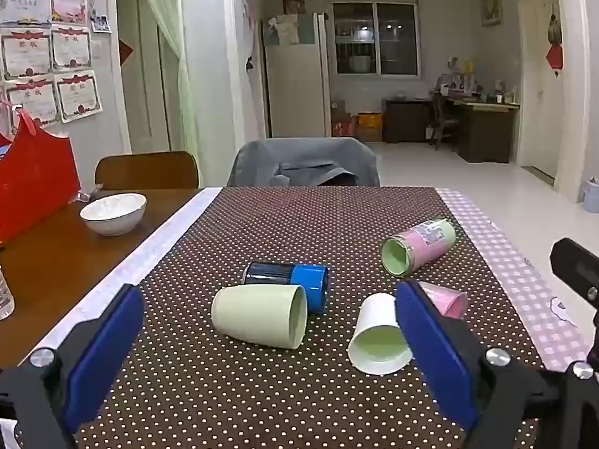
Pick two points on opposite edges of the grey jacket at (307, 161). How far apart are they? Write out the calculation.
Real span ≈ 50.2 cm
Edge pixels: (232, 162), (376, 161)
Span in pixels = √((376 - 232)² + (162 - 161)²) = 144 px
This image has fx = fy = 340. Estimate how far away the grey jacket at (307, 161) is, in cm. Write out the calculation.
Depth = focal length × real span / span in pixels = 340 × 50.2 / 144 = 118.5 cm
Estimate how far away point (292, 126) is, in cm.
406.0
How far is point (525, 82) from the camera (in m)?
2.916
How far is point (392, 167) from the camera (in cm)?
354.6
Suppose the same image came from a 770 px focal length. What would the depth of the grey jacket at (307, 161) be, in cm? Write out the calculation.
Depth = focal length × real span / span in pixels = 770 × 50.2 / 144 = 268.4 cm
